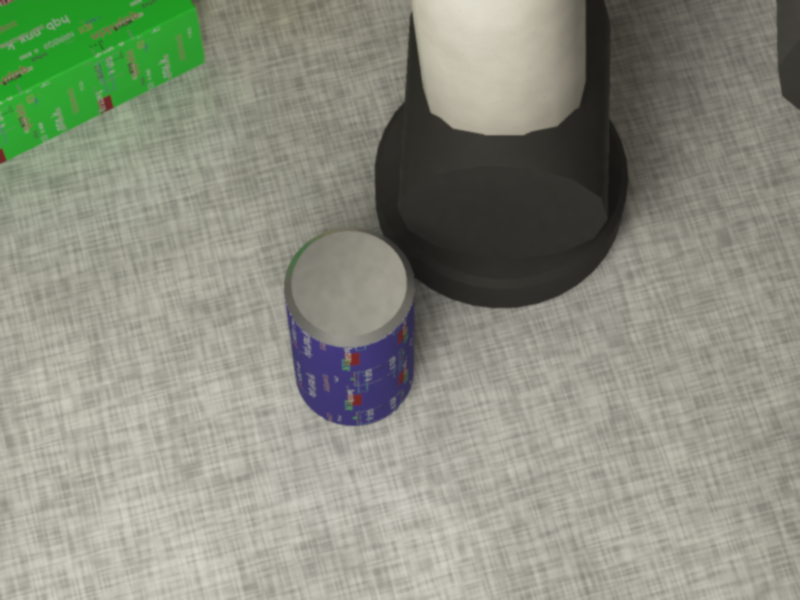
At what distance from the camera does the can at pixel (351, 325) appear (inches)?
40.8
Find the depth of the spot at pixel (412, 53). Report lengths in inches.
43.8
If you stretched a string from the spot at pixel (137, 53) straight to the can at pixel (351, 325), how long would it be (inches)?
9.8
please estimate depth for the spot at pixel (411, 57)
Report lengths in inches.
43.8
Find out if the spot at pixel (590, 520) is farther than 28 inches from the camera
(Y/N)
Y
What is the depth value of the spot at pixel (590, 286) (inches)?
46.4
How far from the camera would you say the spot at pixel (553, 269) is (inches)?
45.1
